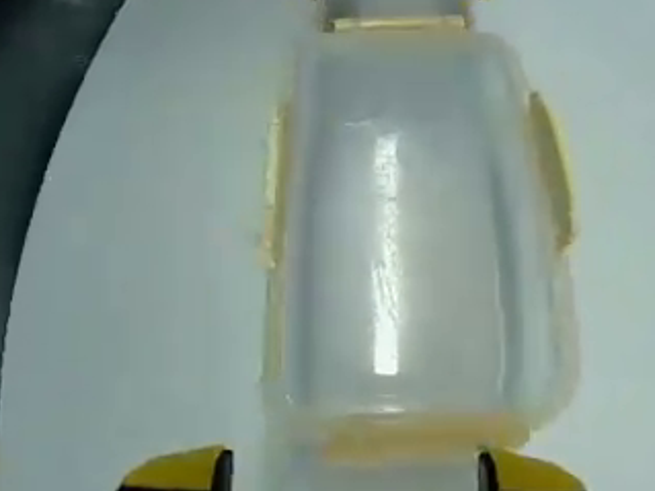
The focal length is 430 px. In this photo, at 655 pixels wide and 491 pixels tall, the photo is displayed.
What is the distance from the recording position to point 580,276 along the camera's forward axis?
0.203m

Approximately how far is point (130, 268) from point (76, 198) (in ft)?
0.250

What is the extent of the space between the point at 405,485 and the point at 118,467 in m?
0.154

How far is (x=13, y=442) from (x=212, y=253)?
192 millimetres

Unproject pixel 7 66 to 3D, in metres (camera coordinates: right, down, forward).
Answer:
(-0.264, -0.144, 0.259)

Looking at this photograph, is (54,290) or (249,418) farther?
(54,290)

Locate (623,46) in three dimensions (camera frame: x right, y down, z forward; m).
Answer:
(0.230, -0.158, 0.254)

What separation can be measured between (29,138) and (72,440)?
240 millimetres

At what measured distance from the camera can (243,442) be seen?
0.644 ft

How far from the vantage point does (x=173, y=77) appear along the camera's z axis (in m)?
0.286

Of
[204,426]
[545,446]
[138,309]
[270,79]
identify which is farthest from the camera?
[270,79]

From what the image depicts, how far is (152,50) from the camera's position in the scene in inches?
11.89

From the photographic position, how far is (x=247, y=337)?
0.214m

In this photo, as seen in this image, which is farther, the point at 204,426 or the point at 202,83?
the point at 202,83

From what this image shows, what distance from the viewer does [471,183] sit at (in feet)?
0.640

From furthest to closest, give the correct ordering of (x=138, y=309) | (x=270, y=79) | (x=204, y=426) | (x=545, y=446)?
(x=270, y=79)
(x=138, y=309)
(x=204, y=426)
(x=545, y=446)

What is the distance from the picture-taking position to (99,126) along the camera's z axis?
0.919ft

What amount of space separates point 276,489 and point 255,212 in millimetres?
148

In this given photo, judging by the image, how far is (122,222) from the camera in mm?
248

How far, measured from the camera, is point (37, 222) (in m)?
0.259

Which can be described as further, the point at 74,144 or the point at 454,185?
the point at 74,144

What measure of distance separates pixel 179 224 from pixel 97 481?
0.160 metres

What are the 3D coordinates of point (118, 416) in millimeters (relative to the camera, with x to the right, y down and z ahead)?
(-117, 94, 207)
